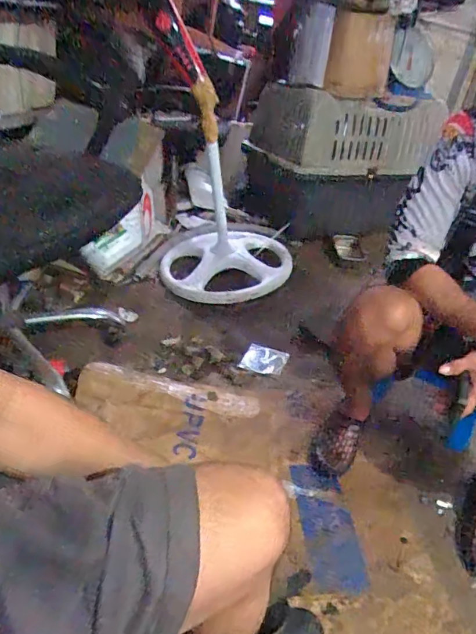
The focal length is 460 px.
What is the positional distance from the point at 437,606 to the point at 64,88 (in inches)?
57.32

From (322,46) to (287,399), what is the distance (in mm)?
1139

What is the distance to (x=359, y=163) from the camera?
5.695 feet

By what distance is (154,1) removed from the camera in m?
1.266

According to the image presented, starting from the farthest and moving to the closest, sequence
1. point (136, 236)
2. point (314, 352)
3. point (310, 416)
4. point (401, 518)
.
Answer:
point (136, 236), point (314, 352), point (310, 416), point (401, 518)

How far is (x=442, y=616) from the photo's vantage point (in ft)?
2.870

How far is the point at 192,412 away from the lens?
1151 millimetres

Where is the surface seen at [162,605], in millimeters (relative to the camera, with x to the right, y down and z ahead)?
(-66, 254, 408)

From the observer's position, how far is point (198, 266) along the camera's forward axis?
5.187 ft

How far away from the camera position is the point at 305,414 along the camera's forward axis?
1.194m

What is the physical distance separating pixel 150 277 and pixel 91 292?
20.2 cm

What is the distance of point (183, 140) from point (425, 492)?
151.6 cm

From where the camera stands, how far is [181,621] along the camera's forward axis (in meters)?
0.411

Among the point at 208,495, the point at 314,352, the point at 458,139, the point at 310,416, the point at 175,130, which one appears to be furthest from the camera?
the point at 175,130

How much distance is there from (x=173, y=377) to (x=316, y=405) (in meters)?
0.389

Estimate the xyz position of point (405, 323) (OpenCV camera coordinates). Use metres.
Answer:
(0.301, 0.011, 0.836)

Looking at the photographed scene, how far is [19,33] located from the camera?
4.199ft

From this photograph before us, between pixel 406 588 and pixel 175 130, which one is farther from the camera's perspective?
pixel 175 130

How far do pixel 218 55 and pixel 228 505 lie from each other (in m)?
1.988

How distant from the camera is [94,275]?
149.8 cm

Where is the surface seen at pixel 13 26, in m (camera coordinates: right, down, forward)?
(-0.608, -0.789, 1.259)

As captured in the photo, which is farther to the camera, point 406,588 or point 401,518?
point 401,518
